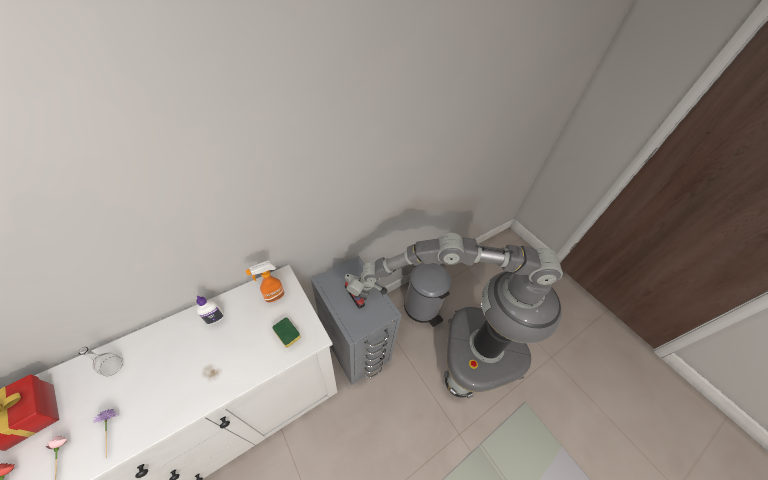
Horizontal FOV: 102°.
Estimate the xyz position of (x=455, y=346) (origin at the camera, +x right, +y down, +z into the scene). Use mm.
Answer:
(402, 598, 1767)

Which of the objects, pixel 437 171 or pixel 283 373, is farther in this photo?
pixel 437 171

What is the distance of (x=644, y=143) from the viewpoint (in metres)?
1.708

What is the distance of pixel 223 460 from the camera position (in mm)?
1456

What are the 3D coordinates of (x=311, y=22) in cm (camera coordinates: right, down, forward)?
(-18.7, -56.1, 81.2)

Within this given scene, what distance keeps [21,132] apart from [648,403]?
2908 millimetres

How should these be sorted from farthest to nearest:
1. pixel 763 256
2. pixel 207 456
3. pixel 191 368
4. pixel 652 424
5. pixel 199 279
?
1. pixel 652 424
2. pixel 763 256
3. pixel 207 456
4. pixel 199 279
5. pixel 191 368

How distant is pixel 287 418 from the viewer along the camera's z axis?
1589mm

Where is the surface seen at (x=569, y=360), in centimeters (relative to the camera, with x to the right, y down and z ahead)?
(119.5, 77.6, 202.5)

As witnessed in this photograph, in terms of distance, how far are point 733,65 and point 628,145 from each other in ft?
1.625

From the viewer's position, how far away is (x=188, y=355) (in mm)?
1124

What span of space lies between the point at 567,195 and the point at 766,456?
70.58 inches

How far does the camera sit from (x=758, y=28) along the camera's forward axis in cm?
124.7

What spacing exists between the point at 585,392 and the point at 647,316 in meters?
0.676

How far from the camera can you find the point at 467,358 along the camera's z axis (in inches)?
68.03

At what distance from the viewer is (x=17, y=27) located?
1.830 ft

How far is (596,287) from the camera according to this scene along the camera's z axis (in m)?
2.289

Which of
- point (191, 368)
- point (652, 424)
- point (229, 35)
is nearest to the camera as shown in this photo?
point (229, 35)

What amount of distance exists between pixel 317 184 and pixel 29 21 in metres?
0.764

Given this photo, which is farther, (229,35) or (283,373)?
(283,373)

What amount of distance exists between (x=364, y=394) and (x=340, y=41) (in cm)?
172.5

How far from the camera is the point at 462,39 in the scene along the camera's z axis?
3.655 ft

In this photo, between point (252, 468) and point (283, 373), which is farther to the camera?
point (252, 468)
